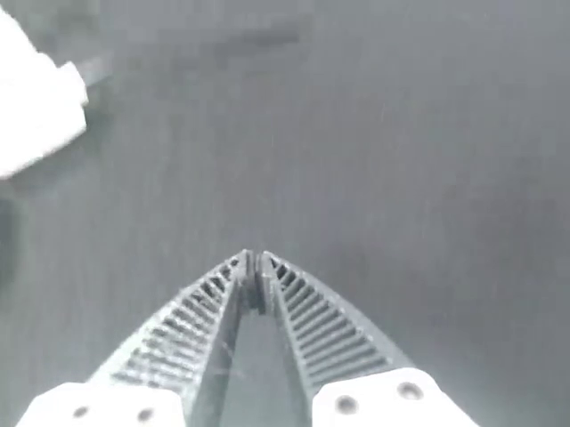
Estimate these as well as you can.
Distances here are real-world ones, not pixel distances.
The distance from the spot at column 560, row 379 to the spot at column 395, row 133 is 126 millimetres.
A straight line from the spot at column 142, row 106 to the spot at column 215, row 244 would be 86 millimetres long.
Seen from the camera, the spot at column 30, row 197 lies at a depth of 187 millimetres.
